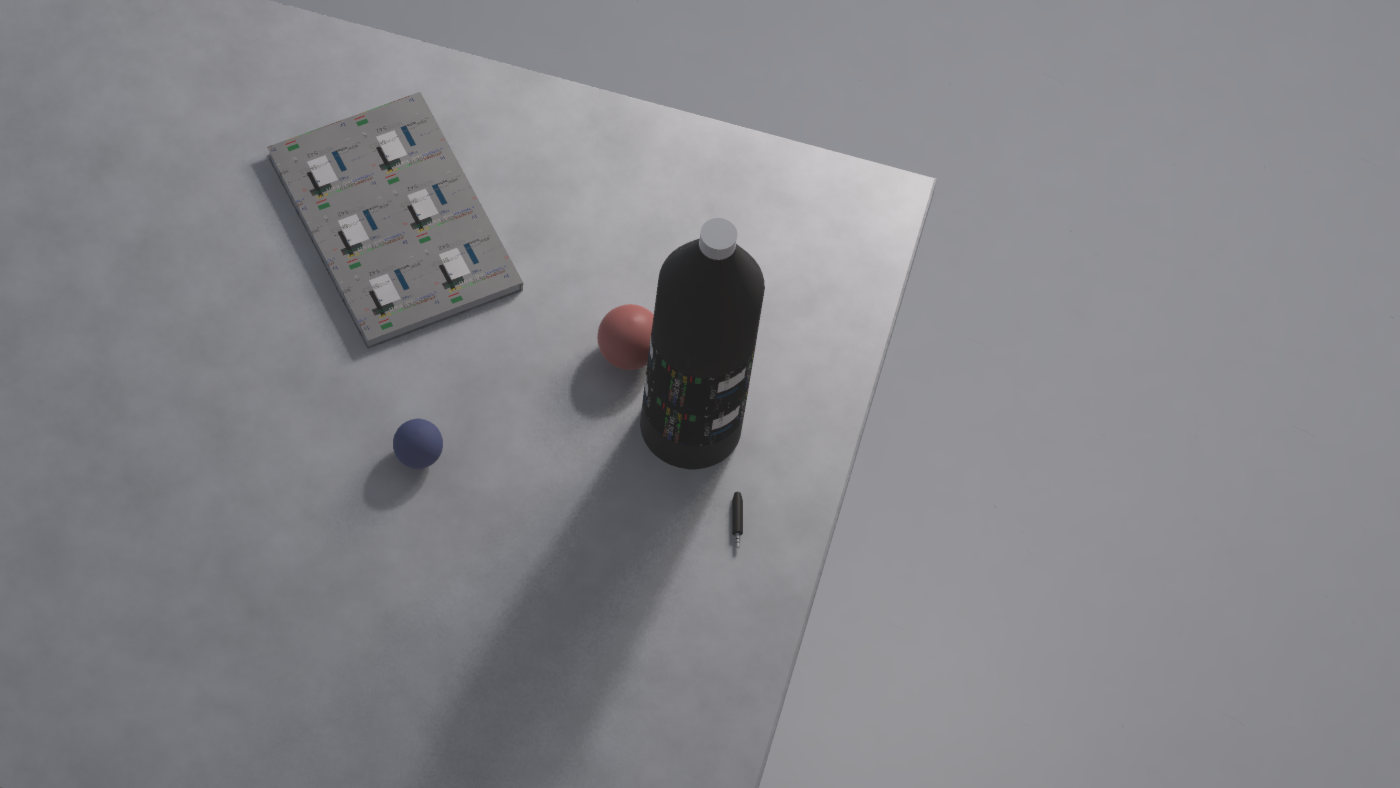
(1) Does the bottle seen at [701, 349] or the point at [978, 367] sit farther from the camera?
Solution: The point at [978, 367] is more distant.
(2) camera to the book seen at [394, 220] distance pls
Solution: 4.38 meters or so.
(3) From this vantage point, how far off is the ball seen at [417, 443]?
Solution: 4.24 meters.
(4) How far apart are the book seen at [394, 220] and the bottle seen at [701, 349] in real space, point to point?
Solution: About 0.39 meters, straight-line.
